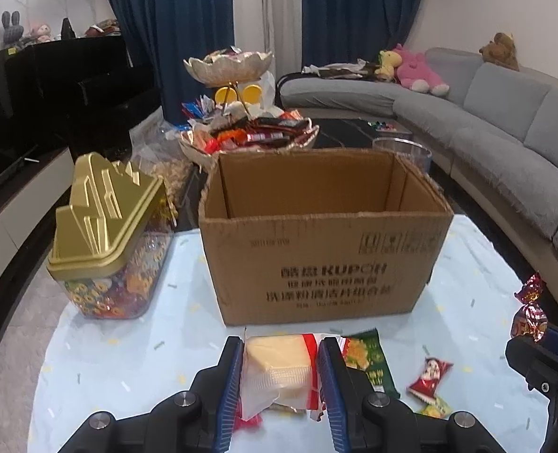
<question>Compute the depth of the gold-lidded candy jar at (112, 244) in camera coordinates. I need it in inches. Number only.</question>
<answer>11.2</answer>
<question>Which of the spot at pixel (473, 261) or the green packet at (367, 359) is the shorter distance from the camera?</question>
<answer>green packet at (367, 359)</answer>
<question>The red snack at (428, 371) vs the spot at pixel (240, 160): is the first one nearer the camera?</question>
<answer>Yes</answer>
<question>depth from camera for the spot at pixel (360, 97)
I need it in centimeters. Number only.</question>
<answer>173.4</answer>
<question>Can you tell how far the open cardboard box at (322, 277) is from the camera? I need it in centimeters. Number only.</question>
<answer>27.0</answer>
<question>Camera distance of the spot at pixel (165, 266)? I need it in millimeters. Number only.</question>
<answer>406</answer>
